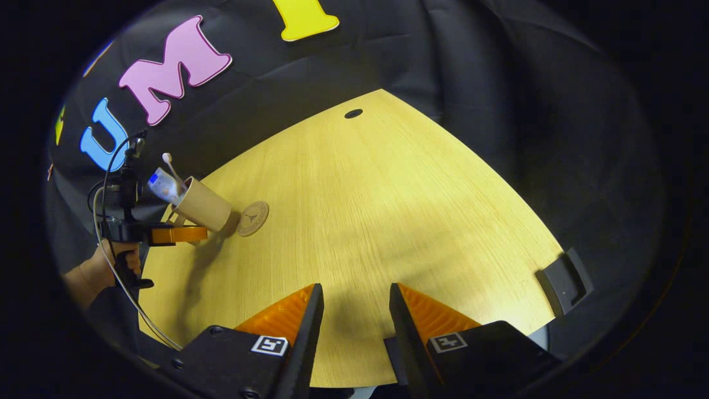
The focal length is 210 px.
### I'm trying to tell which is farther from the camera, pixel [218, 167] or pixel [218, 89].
Pixel [218, 167]

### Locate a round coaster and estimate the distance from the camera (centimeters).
[253, 218], 37.1 cm

